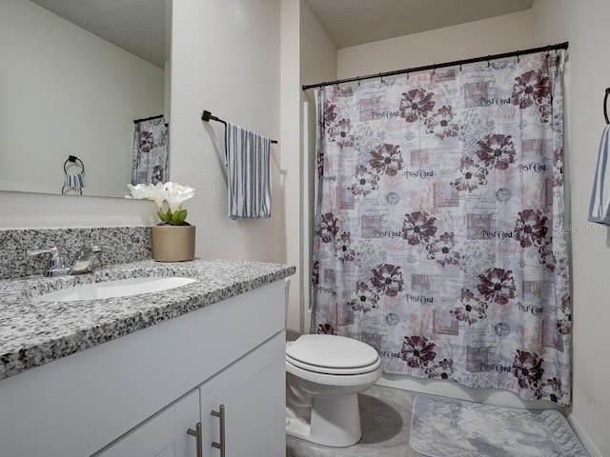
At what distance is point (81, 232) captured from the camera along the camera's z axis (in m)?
1.00

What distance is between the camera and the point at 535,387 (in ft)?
5.69

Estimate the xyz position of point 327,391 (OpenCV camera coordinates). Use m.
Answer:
(0.10, 0.73, 1.43)

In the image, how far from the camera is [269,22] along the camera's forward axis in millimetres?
2059

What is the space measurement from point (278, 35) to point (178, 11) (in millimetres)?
976

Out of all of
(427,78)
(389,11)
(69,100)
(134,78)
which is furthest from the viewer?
(389,11)

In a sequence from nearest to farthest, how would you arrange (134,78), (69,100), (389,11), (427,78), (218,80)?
(69,100)
(134,78)
(218,80)
(427,78)
(389,11)

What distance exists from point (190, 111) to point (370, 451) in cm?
175

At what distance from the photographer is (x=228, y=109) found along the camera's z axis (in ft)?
5.48

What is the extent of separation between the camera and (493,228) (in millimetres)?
1819

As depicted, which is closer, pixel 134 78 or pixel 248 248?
pixel 134 78

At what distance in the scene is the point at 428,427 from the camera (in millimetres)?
1642

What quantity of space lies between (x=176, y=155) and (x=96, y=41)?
0.45m

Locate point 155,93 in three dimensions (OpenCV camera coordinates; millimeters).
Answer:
(-593, -536, 1276)

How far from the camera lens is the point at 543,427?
63.9 inches

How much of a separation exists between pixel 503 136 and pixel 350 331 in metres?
1.48

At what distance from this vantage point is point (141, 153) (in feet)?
4.00

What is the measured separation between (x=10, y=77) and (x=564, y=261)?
7.64 ft

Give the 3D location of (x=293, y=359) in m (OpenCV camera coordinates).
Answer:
(-0.06, 0.62, 1.51)

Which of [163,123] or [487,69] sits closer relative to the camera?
[163,123]

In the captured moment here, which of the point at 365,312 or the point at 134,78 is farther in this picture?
the point at 365,312

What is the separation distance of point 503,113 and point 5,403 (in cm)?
221

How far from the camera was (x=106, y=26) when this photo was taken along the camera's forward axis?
111 centimetres
